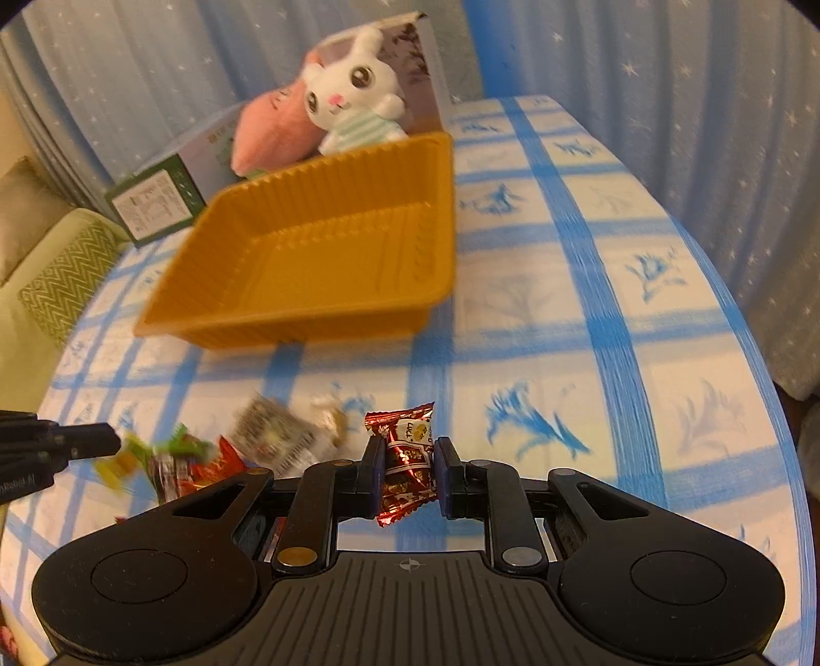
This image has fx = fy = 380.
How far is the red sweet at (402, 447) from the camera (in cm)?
14.8
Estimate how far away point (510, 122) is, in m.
0.47
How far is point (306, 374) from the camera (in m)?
0.28
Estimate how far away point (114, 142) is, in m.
0.85
